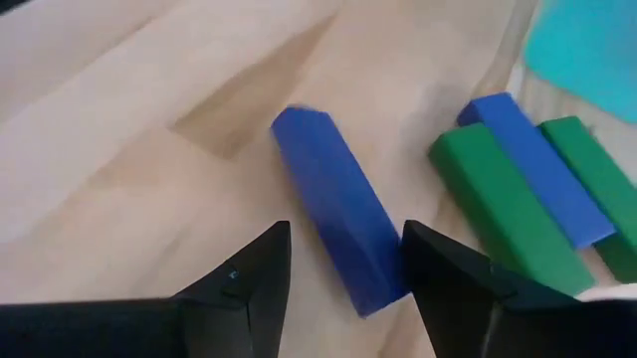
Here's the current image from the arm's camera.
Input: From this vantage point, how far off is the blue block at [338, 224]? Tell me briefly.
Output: About 4.1 inches.
